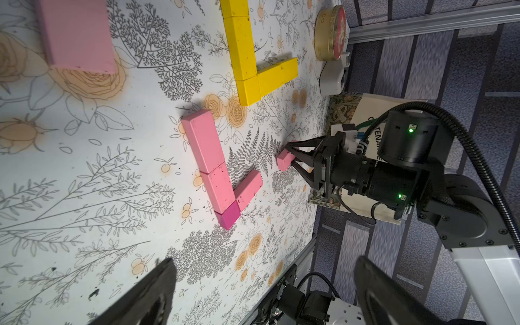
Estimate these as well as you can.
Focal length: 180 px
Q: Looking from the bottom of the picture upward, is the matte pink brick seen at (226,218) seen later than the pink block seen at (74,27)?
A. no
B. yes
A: A
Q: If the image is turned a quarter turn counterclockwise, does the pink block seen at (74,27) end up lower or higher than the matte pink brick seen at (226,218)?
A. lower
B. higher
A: A
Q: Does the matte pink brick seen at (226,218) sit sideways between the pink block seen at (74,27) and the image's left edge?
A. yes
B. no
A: B
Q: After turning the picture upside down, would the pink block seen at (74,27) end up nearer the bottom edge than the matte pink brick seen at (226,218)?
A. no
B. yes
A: B
